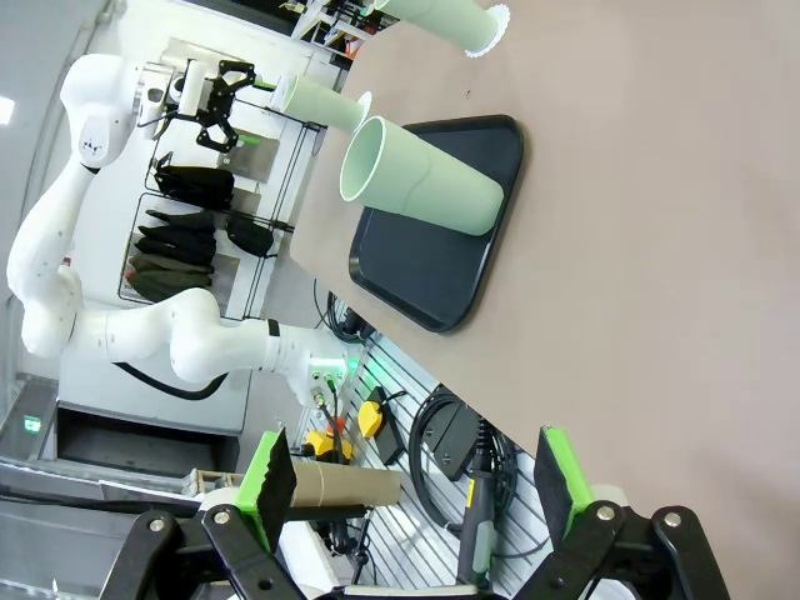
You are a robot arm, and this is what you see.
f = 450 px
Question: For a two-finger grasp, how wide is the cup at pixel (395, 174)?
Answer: 7.1 cm.

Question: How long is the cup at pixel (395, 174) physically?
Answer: 17.0 cm.

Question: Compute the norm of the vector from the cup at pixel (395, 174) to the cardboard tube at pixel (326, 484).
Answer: 51.2 cm.

